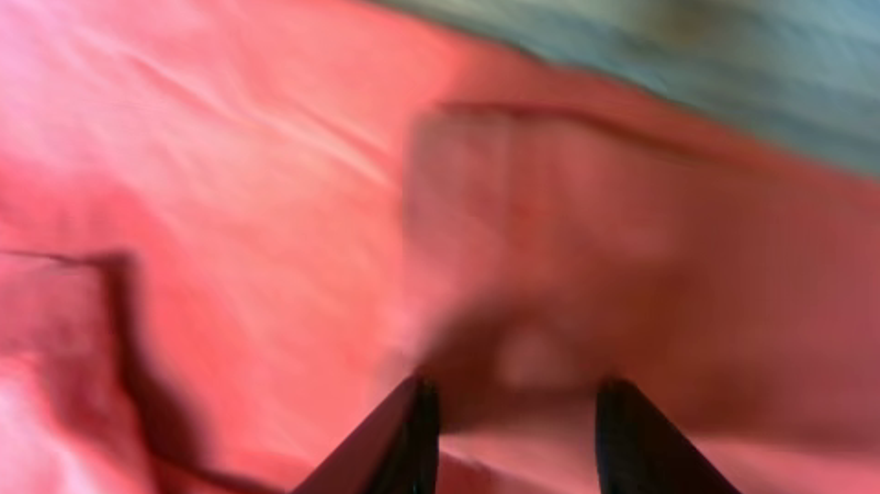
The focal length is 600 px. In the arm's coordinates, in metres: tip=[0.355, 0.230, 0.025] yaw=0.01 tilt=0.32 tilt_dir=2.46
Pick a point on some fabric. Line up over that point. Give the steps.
Fabric: pixel (362, 201)
Where the gripper would land: (536, 360)
Gap right in the picture ~ -0.041 m
Gap up in the picture ~ 0.025 m
Picture right, in the arm's axes = (cos(yaw), sin(yaw)) = (cos(0.01), sin(0.01)) = (1.000, 0.010)
Picture up, in the arm's axes = (-sin(yaw), cos(yaw)) = (-0.010, 1.000)
Move = gap right * picture right + gap up * picture up = -0.041 * (1.000, 0.010) + 0.025 * (-0.010, 1.000) = (-0.041, 0.025) m
Target = tip + move = (0.355, 0.230) + (-0.041, 0.025) = (0.314, 0.255) m
Length of the move = sqrt((-0.041)**2 + 0.025**2) = 0.048 m
Lined up already (within 0.02 m)? 0.048 >= 0.02, so no
